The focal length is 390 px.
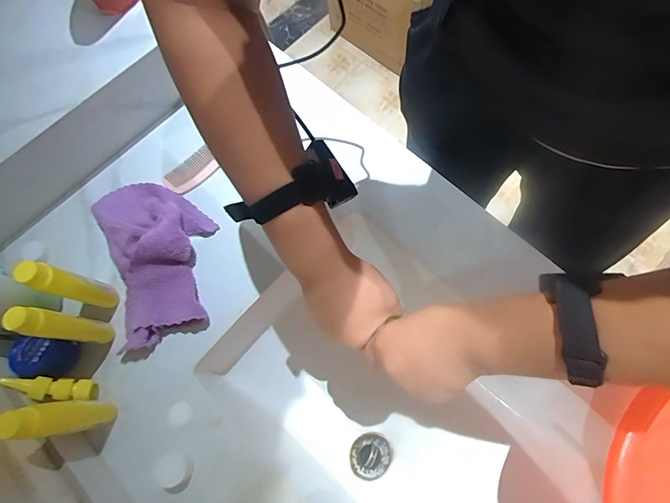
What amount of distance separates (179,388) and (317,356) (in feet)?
0.66

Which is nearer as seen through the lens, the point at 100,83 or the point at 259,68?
the point at 259,68

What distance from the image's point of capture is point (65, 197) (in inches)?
25.45

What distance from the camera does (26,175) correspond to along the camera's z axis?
0.58 metres

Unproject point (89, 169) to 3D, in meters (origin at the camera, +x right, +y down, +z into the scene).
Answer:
(-0.381, -0.128, 0.646)

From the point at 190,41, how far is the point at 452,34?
0.939ft

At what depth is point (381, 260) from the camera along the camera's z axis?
0.56 meters

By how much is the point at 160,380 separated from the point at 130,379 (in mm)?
40

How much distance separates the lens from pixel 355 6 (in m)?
1.43

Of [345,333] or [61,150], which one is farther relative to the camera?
[61,150]

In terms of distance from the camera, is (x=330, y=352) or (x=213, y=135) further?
(x=330, y=352)

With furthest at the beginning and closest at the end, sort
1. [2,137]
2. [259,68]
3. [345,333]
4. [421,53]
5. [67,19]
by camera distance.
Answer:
[67,19] > [2,137] > [421,53] > [345,333] > [259,68]

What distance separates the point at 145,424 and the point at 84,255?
0.26 metres

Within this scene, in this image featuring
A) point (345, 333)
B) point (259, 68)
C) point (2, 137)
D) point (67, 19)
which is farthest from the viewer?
point (67, 19)

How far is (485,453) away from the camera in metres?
0.57

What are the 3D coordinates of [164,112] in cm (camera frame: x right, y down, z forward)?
(-27.5, -22.7, 66.3)

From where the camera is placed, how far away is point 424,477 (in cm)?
58.2

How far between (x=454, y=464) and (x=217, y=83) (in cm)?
59.3

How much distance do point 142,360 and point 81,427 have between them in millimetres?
96

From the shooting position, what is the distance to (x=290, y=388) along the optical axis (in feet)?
2.03

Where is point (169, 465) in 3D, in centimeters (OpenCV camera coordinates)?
(-19.8, 25.8, 49.0)

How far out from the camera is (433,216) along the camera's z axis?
565 mm

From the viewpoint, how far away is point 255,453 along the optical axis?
507 millimetres
